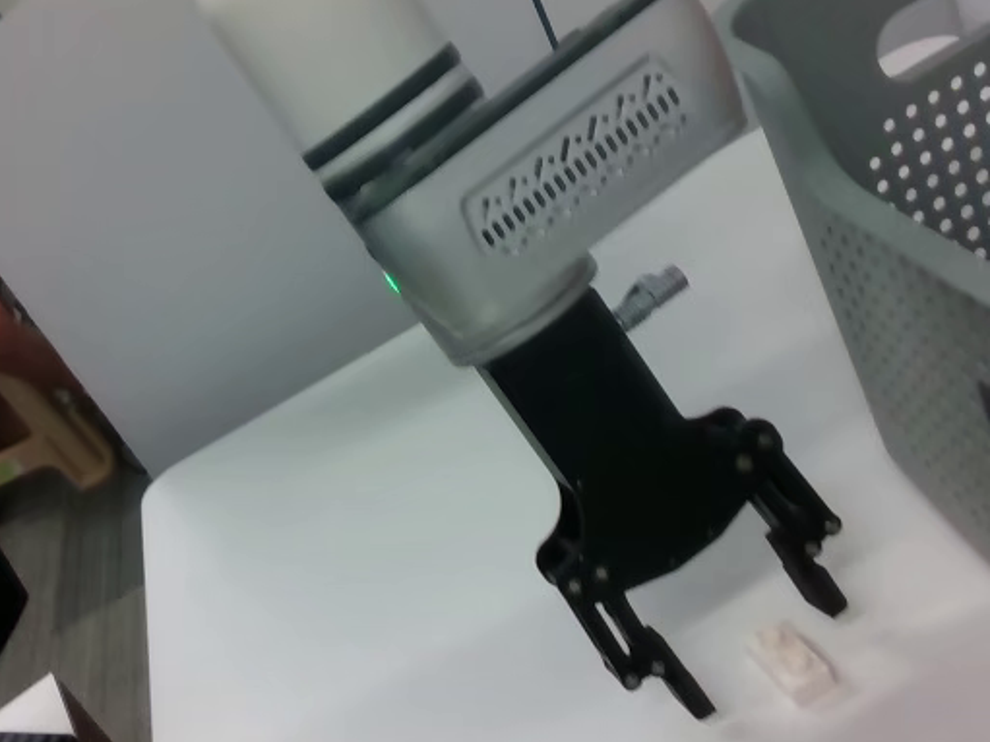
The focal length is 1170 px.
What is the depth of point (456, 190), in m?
0.304
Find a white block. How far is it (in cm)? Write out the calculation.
Position in the image: (791, 661)
Edges: (774, 682), (817, 645)
Apparent size = √((817 − 774)² + (682 − 645)²) = 57 px
True size ≈ 2.0 cm
Distance from the camera = focal length × true size ÷ apparent size = 1170 × 2.0 ÷ 57 = 41.1 cm
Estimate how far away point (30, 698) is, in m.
1.027
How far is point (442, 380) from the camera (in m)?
0.693
